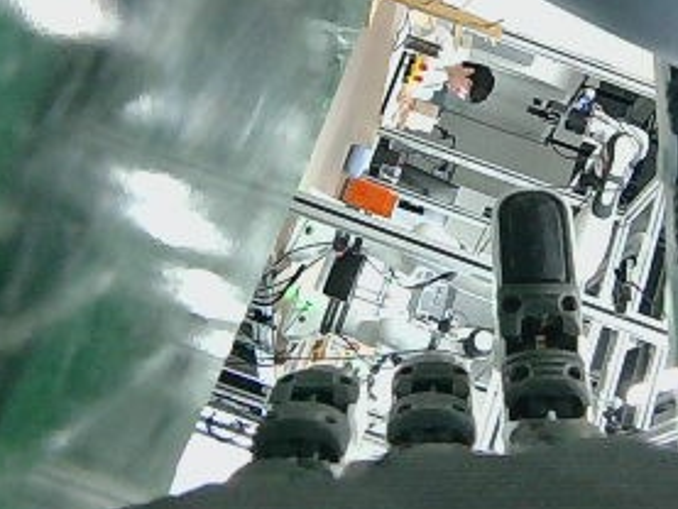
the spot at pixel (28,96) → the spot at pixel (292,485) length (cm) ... 4.3
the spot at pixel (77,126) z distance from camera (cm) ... 10.1
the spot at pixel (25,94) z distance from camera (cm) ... 8.7
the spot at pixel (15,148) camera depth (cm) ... 9.0
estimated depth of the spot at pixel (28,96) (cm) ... 8.7
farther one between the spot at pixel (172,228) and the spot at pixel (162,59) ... spot at pixel (172,228)
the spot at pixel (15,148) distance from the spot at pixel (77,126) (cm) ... 1.2
